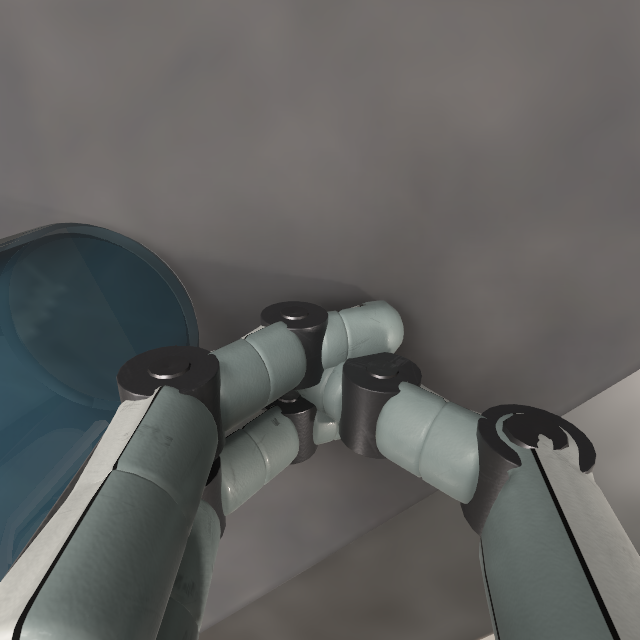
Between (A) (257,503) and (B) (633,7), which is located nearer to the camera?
(B) (633,7)

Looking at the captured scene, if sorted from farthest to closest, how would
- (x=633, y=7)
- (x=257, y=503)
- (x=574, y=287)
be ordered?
(x=257, y=503) > (x=574, y=287) > (x=633, y=7)

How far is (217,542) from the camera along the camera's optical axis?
0.268 ft

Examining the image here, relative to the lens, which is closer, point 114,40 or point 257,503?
point 114,40

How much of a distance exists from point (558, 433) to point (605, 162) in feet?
0.219

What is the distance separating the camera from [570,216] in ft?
0.354

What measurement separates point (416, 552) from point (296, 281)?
0.130 meters

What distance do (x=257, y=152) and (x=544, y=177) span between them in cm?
7.0

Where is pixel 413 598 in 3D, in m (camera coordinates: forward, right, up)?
(0.190, 0.041, -0.122)

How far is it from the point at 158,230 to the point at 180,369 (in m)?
0.054

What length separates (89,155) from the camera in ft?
0.358

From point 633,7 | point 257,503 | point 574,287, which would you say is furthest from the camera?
point 257,503

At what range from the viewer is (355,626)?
20.1 centimetres

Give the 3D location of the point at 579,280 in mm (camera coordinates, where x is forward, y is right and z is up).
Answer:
(114, 68, 10)

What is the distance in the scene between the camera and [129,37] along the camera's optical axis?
98 millimetres

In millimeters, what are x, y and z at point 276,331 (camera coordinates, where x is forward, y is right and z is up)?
(93, -9, -2)

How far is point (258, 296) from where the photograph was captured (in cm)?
12.2

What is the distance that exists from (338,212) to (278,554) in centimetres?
12.8

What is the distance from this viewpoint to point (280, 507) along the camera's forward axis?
15.3 cm

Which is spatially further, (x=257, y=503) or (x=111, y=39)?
(x=257, y=503)

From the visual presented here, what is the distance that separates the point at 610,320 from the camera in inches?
4.64

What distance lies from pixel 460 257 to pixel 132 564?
0.320ft

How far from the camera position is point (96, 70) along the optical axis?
0.333 ft
